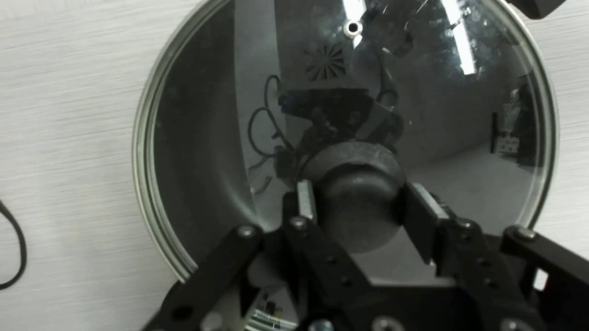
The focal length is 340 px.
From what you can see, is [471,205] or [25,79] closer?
[471,205]

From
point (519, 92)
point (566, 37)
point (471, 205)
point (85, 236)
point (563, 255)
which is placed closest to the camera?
point (563, 255)

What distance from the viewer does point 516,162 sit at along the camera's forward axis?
0.698 ft

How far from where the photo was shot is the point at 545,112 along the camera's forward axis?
0.200 meters

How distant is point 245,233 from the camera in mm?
116

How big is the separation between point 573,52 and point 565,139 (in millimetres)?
80

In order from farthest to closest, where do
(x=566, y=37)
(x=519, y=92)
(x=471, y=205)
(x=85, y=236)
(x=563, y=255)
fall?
(x=85, y=236) > (x=566, y=37) > (x=471, y=205) > (x=519, y=92) > (x=563, y=255)

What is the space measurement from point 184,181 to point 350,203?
115 millimetres

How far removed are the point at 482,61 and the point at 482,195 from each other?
84 millimetres

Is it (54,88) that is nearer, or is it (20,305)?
(54,88)

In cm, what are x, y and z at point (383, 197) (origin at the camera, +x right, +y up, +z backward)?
(4.1, -1.4, -15.7)

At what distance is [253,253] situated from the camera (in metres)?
0.108

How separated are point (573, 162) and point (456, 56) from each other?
22.7cm

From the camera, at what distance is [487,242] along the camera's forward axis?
0.121 meters

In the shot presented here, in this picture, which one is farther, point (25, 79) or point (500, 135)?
point (25, 79)

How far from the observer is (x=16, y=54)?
31.6 cm

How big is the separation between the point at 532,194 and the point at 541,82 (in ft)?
0.229

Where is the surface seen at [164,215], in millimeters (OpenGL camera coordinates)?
(-85, -32, -219)

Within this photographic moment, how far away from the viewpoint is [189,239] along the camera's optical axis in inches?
8.85

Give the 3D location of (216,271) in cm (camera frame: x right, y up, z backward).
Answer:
(-2.3, -3.1, -9.9)

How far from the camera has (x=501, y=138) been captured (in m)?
0.212

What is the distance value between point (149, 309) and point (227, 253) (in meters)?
0.347

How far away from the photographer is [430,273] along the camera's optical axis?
0.226m
